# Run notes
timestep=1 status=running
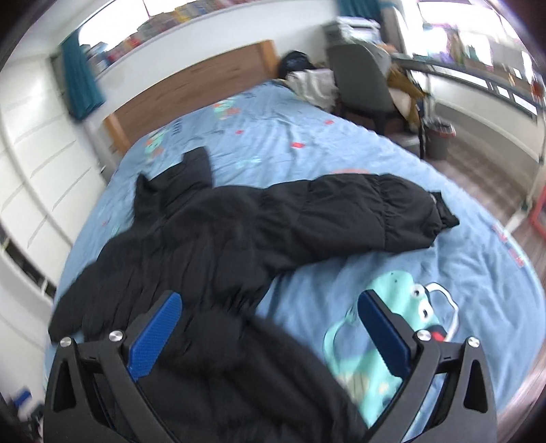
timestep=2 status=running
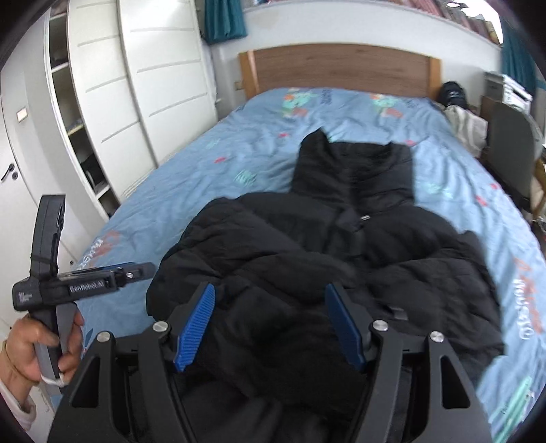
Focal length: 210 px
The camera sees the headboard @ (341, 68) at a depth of 43.2 in.
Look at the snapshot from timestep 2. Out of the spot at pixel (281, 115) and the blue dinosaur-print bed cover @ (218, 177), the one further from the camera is the spot at pixel (281, 115).
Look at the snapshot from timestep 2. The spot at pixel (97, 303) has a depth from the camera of 12.8 in.
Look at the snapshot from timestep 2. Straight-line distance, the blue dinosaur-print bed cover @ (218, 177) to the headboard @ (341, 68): 50.8 in.
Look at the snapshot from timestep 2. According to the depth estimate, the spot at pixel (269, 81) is 52.7 in from the camera.
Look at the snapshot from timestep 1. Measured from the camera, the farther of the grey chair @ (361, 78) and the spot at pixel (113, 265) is the grey chair @ (361, 78).
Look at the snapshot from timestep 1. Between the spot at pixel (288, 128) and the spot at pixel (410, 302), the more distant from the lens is the spot at pixel (288, 128).
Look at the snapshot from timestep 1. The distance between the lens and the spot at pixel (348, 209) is 11.9 in.
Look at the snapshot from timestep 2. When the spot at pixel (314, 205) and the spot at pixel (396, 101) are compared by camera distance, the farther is the spot at pixel (396, 101).
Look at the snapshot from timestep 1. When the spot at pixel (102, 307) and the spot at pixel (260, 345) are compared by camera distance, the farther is the spot at pixel (102, 307).
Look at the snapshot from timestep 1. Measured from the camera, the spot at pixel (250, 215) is 14.8 in away.
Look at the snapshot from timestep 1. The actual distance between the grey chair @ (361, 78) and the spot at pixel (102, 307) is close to 56.3 in.
